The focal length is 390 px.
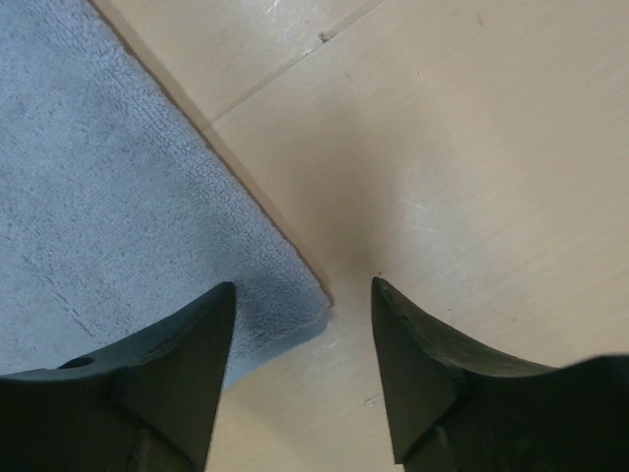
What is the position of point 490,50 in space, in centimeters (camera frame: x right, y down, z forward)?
(5.6, -6.3, 12.8)

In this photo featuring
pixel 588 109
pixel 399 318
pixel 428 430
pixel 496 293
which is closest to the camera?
pixel 428 430

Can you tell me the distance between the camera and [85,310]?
16.1cm

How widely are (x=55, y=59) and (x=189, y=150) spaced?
0.181 feet

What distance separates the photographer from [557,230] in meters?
0.145

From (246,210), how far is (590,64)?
0.424 feet

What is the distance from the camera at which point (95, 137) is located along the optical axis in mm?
140

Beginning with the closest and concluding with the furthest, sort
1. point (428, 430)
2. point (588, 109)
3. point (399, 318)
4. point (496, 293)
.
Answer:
point (428, 430)
point (399, 318)
point (588, 109)
point (496, 293)

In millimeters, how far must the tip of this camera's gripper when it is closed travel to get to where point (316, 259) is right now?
12

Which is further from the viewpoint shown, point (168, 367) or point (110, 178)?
point (110, 178)

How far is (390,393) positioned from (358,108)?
0.094m

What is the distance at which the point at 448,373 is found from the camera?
0.063m

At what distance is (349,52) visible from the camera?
0.130 meters

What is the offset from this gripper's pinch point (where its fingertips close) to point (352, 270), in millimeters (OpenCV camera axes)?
(17, -6, 5)

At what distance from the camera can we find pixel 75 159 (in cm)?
14.2

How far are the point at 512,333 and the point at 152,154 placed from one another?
0.521 feet

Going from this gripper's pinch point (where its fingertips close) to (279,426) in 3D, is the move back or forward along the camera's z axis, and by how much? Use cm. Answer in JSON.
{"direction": "forward", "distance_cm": 2.8}

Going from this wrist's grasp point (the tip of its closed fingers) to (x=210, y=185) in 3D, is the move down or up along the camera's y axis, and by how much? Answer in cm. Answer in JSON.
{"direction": "up", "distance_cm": 3.9}

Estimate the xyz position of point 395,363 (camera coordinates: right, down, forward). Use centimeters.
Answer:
(2.0, 3.4, 10.5)

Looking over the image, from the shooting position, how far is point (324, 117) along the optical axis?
0.137 meters

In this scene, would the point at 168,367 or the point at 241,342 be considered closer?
the point at 168,367

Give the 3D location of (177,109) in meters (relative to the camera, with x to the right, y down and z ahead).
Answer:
(-0.052, -0.046, 0.137)

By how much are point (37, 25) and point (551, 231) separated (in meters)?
0.198

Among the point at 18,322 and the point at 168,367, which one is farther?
the point at 18,322

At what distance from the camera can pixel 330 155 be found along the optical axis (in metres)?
0.141

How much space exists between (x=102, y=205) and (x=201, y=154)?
0.045 meters

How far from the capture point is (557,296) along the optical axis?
0.502 ft
